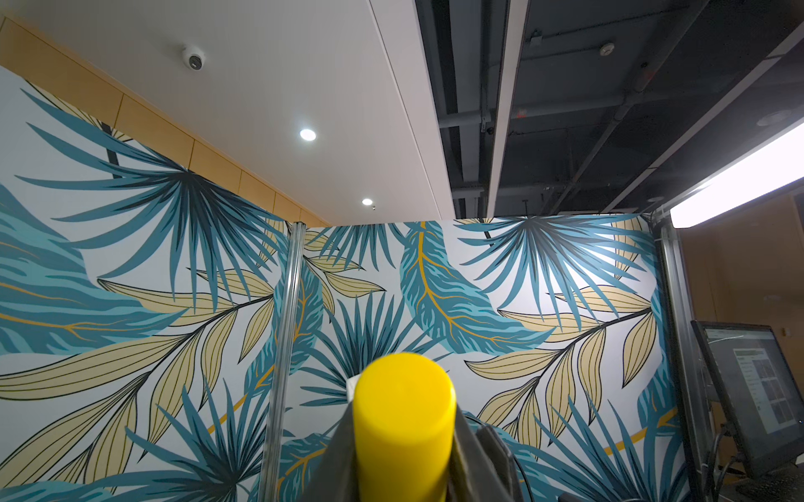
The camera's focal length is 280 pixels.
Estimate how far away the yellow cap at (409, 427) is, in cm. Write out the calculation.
Real size ≈ 2.3 cm
Endpoints: (354, 427), (453, 427)
Size in pixels = 453 − 354 = 99 px
Depth = focal length × real size / size in pixels = 280 × 2.3 / 99 = 6.5 cm
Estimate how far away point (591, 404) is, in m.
0.66
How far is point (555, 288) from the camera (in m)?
0.73
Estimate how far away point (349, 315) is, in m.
0.85
